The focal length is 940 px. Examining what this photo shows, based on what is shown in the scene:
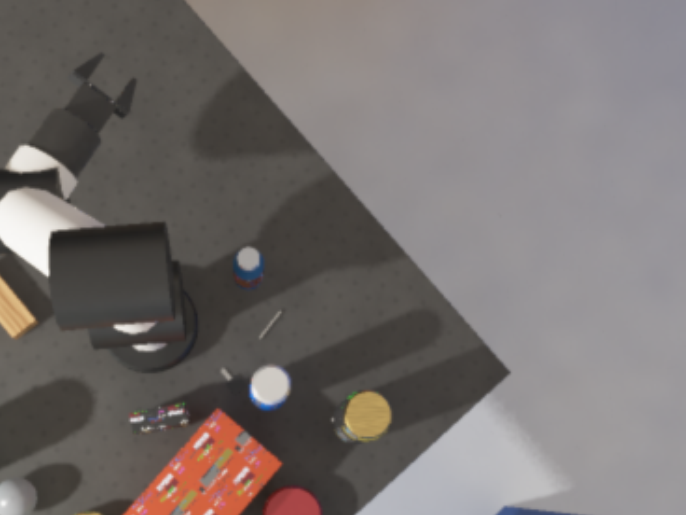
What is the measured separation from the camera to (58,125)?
46.31 inches

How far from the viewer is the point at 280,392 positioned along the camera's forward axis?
1.25 meters

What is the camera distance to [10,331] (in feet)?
4.40

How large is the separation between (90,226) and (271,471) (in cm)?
45.9

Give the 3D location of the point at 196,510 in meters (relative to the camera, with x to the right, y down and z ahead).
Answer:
(-0.198, 0.340, 1.259)

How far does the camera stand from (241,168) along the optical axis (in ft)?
4.77

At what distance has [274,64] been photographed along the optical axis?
2377 millimetres

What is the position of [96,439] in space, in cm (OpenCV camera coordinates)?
(-35.4, 26.0, 134.1)

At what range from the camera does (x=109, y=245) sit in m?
0.94

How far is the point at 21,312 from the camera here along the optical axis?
134.7 centimetres

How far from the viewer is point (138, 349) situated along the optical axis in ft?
4.40

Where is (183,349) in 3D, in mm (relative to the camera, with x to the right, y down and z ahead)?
(-230, 132, 1347)

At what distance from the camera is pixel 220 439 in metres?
1.28
